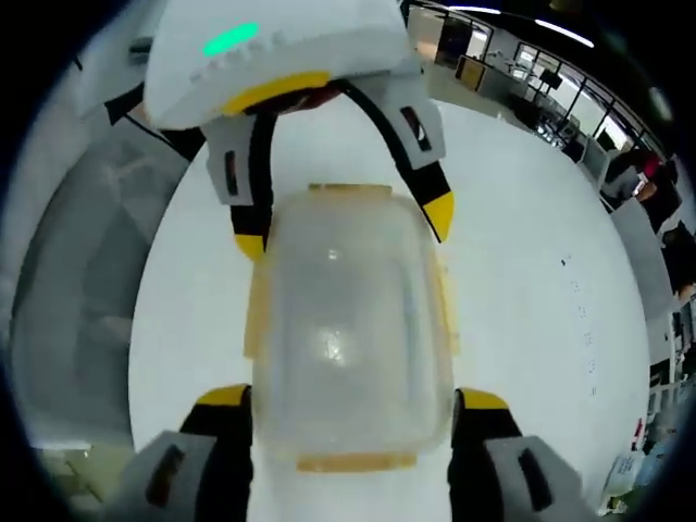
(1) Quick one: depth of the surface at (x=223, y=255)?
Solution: 0.211 m
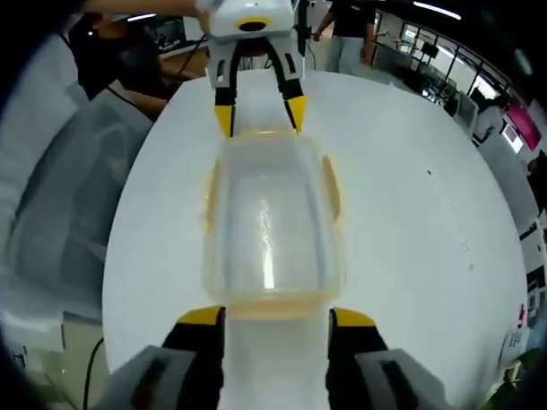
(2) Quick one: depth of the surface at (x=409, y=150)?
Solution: 0.318 m
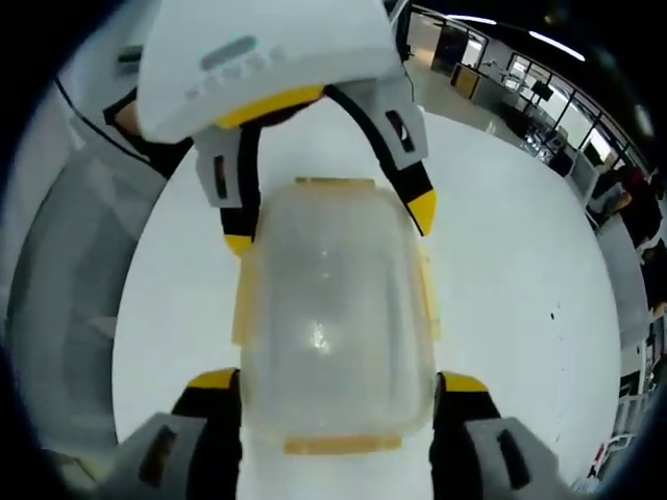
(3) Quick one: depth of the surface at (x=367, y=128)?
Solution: 0.097 m
